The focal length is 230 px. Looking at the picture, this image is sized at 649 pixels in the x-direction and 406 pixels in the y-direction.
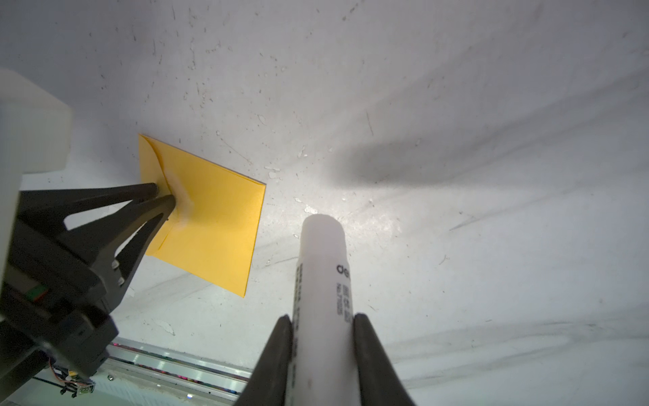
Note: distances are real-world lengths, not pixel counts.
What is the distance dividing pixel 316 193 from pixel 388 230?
55 mm

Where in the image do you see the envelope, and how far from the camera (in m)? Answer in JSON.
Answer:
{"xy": [210, 225], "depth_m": 0.194}

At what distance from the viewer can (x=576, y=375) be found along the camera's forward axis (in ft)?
0.532

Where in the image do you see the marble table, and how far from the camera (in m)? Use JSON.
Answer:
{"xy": [456, 105], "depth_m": 0.124}

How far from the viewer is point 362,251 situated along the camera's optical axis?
6.64 inches

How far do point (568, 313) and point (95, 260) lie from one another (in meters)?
0.286

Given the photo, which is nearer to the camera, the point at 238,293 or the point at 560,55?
the point at 560,55

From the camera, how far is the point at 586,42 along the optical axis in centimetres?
10.4

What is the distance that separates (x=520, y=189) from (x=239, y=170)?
0.592 ft

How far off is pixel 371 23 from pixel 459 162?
0.285ft

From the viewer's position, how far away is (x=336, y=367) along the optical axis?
0.217 ft

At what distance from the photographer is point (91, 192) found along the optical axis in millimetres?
147

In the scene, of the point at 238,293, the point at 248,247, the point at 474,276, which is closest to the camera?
the point at 474,276

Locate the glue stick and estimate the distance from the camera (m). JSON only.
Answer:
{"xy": [321, 253], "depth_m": 0.097}

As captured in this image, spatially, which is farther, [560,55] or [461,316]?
[461,316]

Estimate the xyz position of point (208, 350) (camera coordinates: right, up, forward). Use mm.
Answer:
(-127, -161, 259)

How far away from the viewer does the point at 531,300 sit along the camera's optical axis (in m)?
0.151

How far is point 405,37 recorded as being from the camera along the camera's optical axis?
0.392 feet

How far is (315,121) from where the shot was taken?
0.145 m

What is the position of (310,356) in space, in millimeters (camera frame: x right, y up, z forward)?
(-3, -45, 69)
